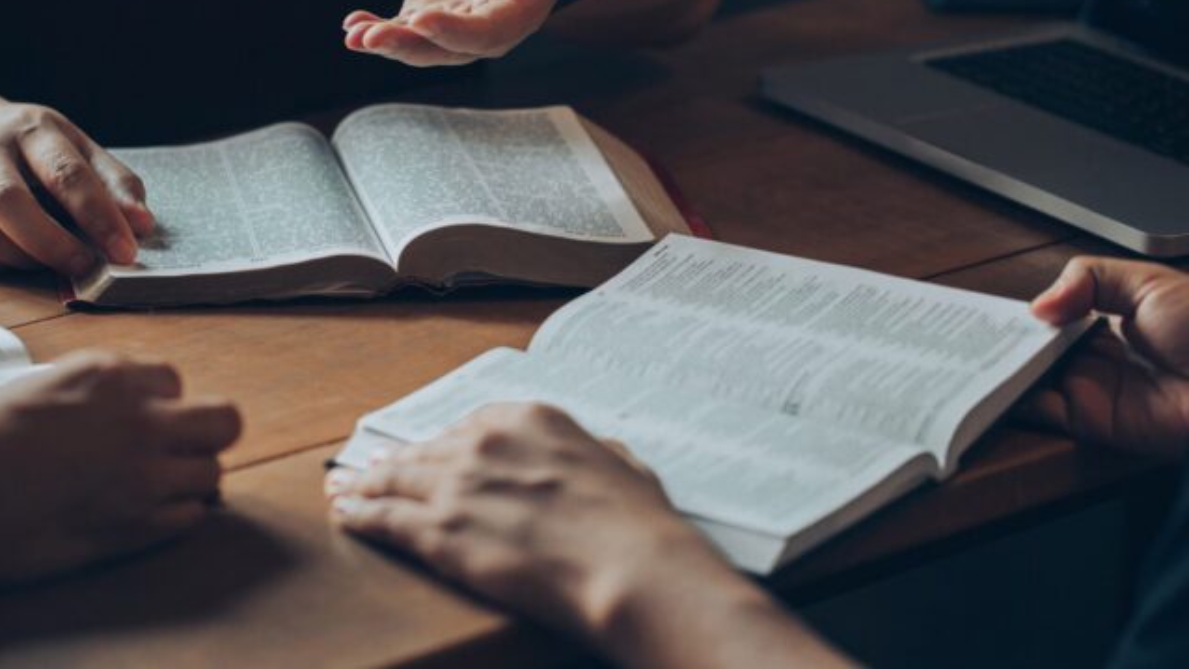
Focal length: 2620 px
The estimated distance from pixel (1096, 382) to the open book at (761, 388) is 0.127 metres.
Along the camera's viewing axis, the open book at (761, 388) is 0.968 metres out.
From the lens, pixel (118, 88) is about 1.406 metres away.
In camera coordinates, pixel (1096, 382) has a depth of 0.980 metres.
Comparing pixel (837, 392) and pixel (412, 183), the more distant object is pixel (412, 183).
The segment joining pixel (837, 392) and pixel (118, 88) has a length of 0.562 metres.
